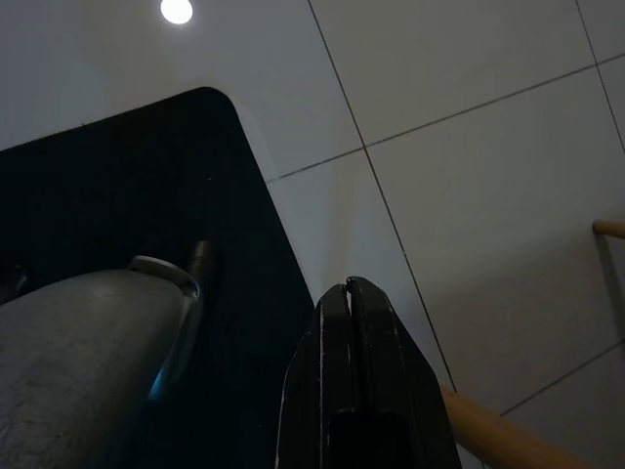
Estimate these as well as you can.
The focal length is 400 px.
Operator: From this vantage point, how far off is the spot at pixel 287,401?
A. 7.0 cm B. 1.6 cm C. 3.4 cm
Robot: A
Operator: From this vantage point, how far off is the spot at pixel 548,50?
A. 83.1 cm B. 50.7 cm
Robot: A
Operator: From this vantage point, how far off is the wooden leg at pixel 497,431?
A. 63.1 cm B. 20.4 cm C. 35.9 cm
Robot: C
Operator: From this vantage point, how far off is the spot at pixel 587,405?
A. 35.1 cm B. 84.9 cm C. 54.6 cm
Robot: B
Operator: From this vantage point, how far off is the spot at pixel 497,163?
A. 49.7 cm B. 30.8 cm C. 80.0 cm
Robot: C
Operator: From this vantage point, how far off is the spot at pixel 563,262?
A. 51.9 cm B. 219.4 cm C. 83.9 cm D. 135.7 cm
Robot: C
